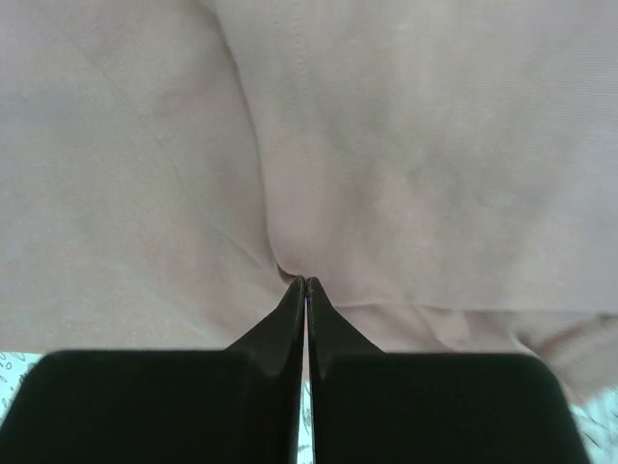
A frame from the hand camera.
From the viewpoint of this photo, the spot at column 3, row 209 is 17.8cm away.
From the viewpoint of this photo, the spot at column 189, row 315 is 20.0cm away.
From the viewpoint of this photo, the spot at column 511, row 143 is 14.8cm away.
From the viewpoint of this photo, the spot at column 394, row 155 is 15.4cm away.
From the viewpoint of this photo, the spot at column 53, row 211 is 17.7cm away.
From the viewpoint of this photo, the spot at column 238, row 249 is 17.9cm away.
